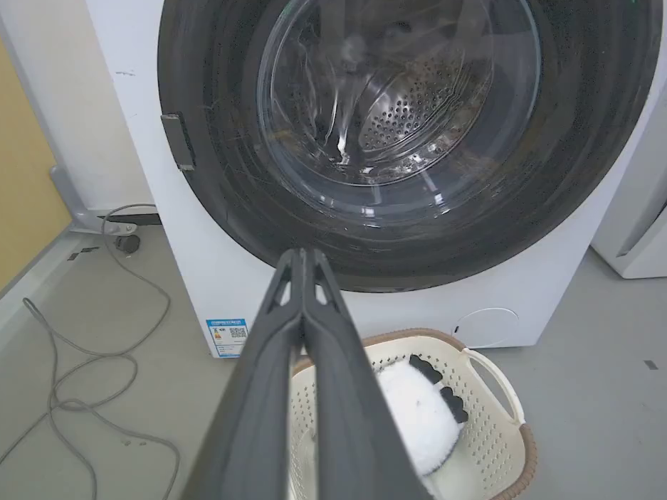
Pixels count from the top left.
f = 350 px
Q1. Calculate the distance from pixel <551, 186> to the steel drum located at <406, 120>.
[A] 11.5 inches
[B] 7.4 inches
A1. B

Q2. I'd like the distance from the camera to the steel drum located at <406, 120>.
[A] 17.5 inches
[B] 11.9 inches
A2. A

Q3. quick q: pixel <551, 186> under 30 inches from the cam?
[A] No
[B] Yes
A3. B

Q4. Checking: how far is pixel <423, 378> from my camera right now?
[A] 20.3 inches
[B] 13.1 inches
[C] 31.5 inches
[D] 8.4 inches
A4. A

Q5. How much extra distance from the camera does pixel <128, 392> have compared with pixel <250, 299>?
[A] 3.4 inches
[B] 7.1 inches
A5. A

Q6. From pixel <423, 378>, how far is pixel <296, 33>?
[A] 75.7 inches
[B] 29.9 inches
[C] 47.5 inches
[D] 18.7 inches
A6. D

